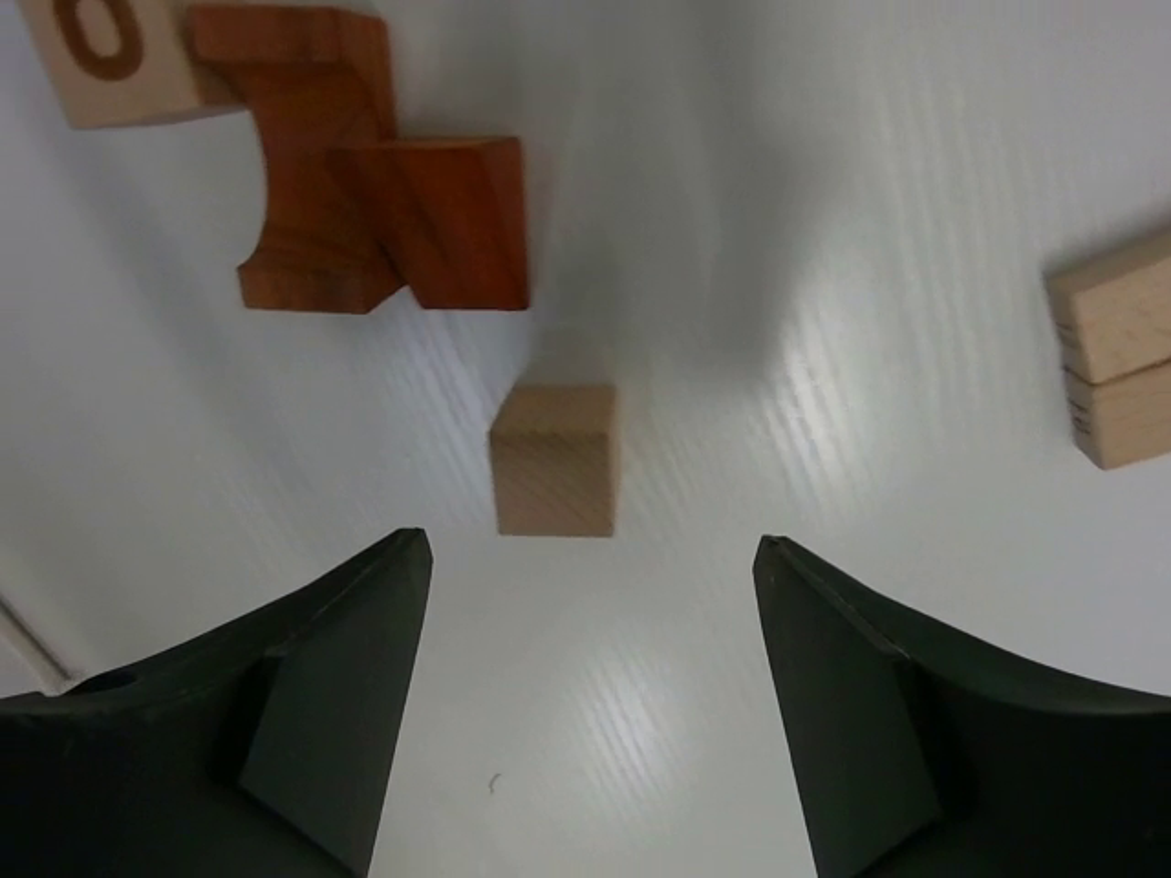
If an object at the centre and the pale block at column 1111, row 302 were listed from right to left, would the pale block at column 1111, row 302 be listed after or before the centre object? before
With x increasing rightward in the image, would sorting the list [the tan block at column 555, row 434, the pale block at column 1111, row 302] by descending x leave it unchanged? no
